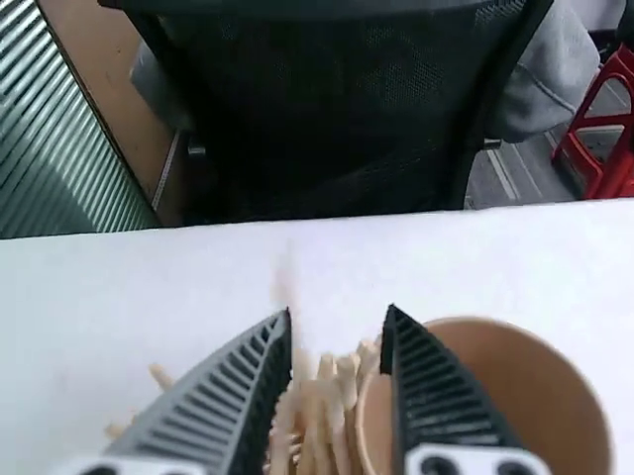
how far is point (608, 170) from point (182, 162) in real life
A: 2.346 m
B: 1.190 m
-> B
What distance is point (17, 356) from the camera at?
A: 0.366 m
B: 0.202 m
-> A
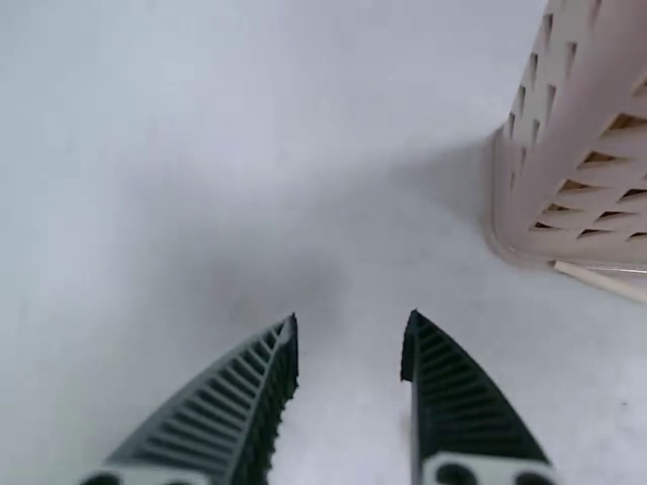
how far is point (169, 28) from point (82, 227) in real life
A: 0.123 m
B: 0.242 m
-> A
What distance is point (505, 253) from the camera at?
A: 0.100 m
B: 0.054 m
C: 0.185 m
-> C
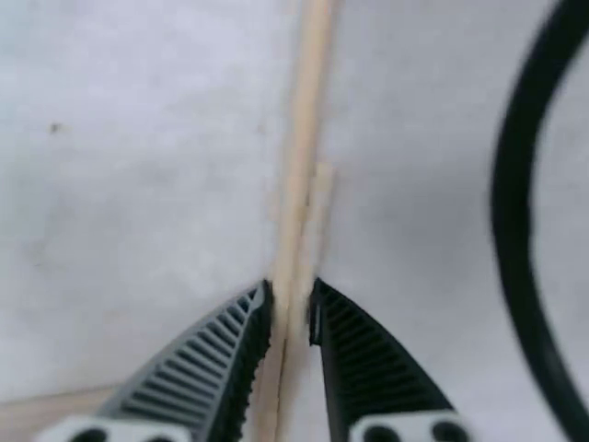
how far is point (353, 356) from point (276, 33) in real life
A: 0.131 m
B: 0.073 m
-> B
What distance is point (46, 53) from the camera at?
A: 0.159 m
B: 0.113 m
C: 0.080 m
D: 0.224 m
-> C
